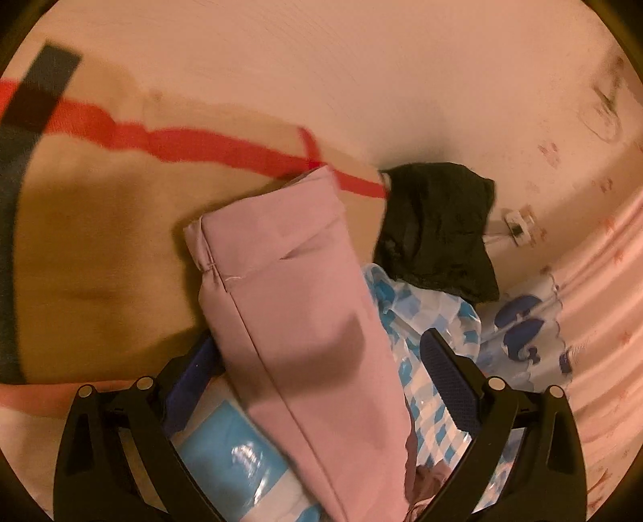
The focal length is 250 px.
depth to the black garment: 39.8 cm
